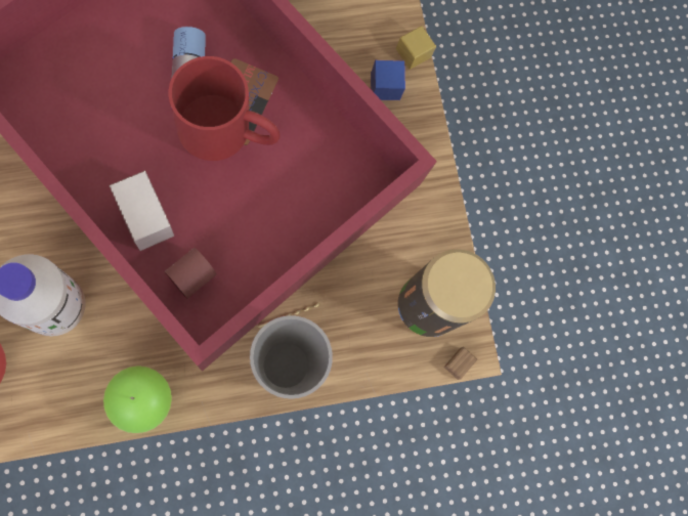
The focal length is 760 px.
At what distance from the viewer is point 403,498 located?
1.396 m

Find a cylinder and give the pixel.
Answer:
(190,272)

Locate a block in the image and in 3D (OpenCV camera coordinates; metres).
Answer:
(388, 79), at (0.047, -0.188, 0.805)

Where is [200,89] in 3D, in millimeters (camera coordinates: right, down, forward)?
(-149, -174, 784)

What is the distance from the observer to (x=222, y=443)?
1.377 meters

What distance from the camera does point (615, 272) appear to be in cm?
153.8

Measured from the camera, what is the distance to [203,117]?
0.797 meters

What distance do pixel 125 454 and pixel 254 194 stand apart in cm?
76.0

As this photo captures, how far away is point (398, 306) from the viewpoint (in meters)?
0.778

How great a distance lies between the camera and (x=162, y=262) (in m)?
0.765

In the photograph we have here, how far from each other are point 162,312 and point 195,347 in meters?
0.043

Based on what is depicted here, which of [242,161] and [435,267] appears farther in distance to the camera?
[242,161]

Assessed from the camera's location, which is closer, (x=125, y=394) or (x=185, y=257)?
(x=125, y=394)

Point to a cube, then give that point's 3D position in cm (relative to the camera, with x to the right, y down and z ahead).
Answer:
(416, 47), at (7.7, -22.5, 82.0)

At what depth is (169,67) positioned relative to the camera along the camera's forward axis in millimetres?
809

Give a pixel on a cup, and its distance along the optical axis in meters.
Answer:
(291, 356), 0.759 meters

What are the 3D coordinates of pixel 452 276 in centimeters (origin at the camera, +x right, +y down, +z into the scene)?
(9.5, 1.7, 67.4)

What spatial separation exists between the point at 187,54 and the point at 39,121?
0.169 m

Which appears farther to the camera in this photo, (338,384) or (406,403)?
(406,403)

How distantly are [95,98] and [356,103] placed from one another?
27.4 cm

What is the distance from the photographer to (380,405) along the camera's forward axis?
1.426 metres
